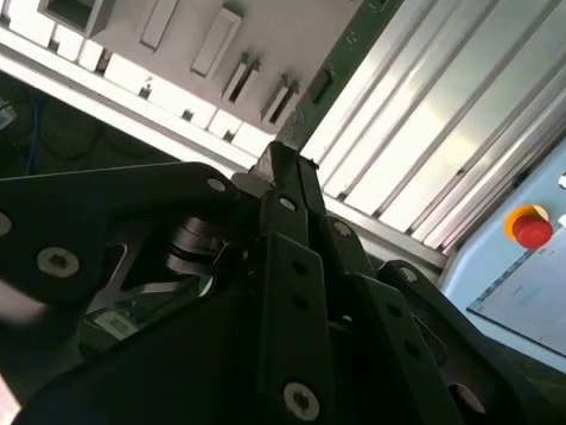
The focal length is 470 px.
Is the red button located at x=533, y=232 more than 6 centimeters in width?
No

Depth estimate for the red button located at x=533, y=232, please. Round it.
Approx. 39 centimeters

